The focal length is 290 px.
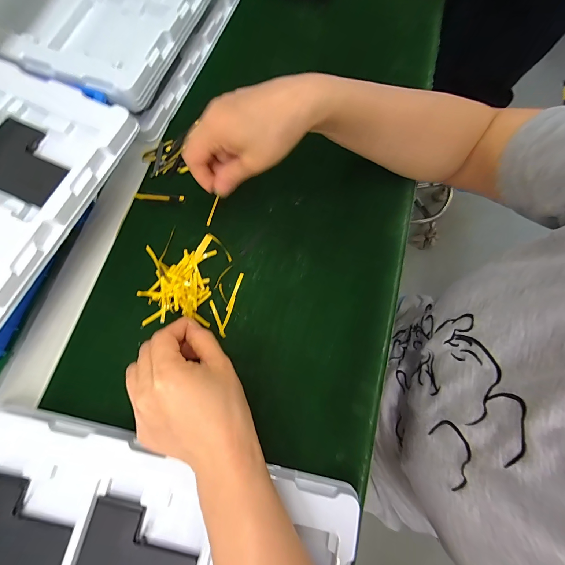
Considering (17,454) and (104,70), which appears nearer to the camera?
(17,454)

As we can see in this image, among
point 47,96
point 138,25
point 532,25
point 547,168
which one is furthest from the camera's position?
point 532,25

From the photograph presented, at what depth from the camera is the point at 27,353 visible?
0.276 meters

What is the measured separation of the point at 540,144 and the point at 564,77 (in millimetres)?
1899

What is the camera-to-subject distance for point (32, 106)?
0.855 feet

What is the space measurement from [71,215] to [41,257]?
40 millimetres

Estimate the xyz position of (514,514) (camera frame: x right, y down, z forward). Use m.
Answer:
(0.137, 0.136, 0.169)

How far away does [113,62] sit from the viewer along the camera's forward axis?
0.958 ft

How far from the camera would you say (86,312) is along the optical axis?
0.291m

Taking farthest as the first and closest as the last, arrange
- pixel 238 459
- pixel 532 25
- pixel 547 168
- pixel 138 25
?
pixel 532 25 > pixel 138 25 > pixel 547 168 > pixel 238 459

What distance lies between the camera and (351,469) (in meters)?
0.247

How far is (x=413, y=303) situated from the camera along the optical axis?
1.676 ft

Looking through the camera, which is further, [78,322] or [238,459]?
[78,322]

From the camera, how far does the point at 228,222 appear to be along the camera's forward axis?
12.25 inches

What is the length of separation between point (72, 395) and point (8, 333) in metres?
0.083

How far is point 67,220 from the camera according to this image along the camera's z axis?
0.773ft

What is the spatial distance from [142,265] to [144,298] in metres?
0.035

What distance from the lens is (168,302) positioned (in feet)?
0.926

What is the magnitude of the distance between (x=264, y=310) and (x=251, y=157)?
0.141m

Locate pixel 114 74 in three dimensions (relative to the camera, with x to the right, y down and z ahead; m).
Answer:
(-0.168, -0.208, 0.287)

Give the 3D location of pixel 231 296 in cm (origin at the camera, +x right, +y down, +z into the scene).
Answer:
(-5.2, 1.5, 28.9)

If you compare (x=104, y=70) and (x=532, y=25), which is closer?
(x=104, y=70)

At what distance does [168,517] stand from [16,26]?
511 mm
